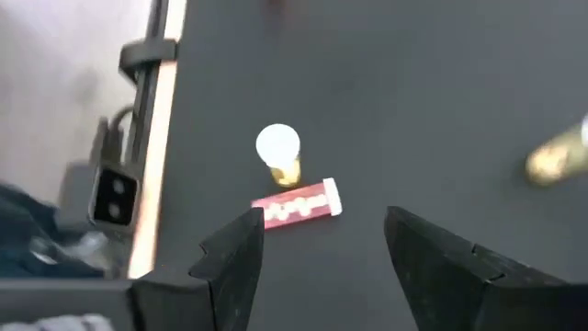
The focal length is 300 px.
To grasp the white cap @ (278, 141), the gripper must open about 2.7cm.
The z-distance from the camera to the white cap @ (278, 141) is 18.6cm.
